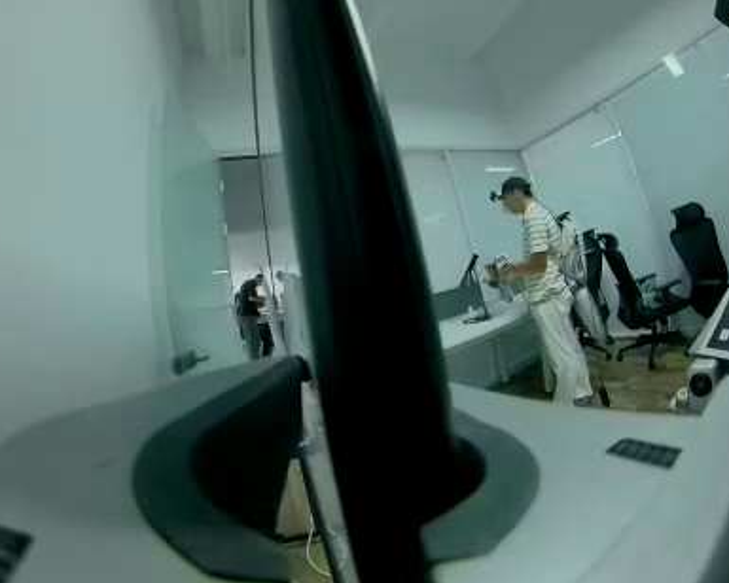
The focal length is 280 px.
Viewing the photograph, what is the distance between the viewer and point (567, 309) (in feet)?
5.635

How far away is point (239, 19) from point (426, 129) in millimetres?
1786

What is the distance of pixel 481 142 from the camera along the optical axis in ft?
8.058

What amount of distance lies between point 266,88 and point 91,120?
1.618 meters

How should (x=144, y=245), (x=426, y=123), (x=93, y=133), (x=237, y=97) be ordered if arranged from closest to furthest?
(x=93, y=133)
(x=144, y=245)
(x=237, y=97)
(x=426, y=123)

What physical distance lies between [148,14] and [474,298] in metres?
2.861

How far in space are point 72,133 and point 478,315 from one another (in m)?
2.393

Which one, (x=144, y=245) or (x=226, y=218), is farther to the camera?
(x=226, y=218)

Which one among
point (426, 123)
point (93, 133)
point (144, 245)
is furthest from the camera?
point (426, 123)

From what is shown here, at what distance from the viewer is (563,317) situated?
1.729 metres

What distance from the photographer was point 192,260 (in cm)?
115.4

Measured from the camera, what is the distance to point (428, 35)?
6.563ft

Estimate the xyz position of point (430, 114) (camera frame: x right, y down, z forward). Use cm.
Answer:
(64.4, -157.7, 225.6)

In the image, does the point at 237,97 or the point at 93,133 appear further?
the point at 237,97

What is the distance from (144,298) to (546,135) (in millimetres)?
3376

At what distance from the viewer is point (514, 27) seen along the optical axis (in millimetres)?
1968

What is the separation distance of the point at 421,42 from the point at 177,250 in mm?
2825

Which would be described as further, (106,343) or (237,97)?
(237,97)

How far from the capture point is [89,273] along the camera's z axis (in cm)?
55.7

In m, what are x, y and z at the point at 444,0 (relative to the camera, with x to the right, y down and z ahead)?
(0.764, -2.374, 1.609)

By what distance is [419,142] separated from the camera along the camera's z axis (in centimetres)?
220.9

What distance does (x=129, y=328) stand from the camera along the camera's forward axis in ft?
2.496

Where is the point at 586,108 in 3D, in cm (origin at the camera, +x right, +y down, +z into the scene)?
(203.9, -148.4, 189.1)
